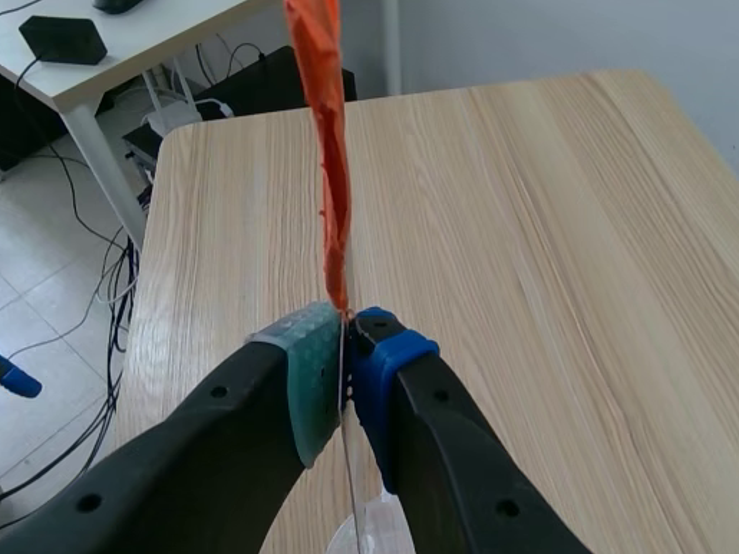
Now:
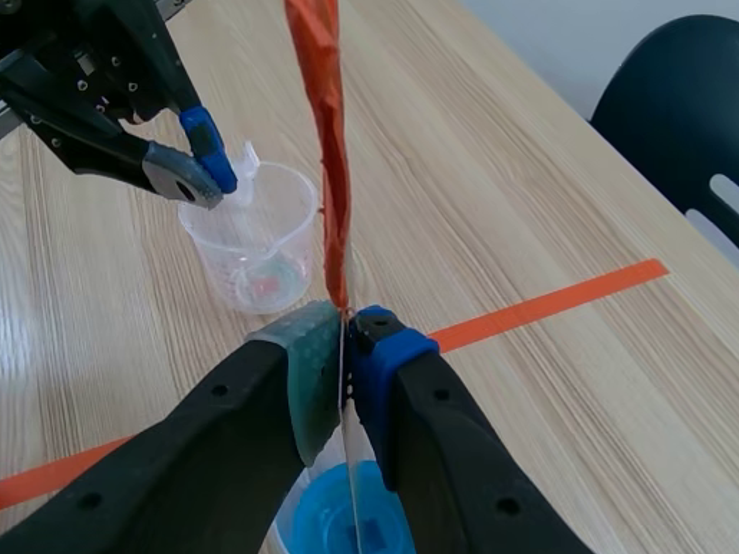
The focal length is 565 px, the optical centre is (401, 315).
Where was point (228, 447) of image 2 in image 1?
on the gripper
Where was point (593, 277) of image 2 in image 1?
out of view
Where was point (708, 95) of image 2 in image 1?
out of view
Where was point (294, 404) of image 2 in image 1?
on the gripper
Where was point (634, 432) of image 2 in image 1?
out of view
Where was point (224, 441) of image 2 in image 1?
on the gripper
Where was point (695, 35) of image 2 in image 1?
out of view
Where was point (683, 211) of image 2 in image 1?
out of view
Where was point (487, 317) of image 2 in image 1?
out of view
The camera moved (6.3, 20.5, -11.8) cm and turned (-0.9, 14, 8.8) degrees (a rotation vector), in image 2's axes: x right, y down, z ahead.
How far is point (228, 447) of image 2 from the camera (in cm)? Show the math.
In image 1: it moves with the camera, so can't triangulate
Estimated depth: about 8.1 cm
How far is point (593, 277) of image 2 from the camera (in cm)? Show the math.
In image 1: out of view, so can't triangulate
Estimated depth: about 47.9 cm
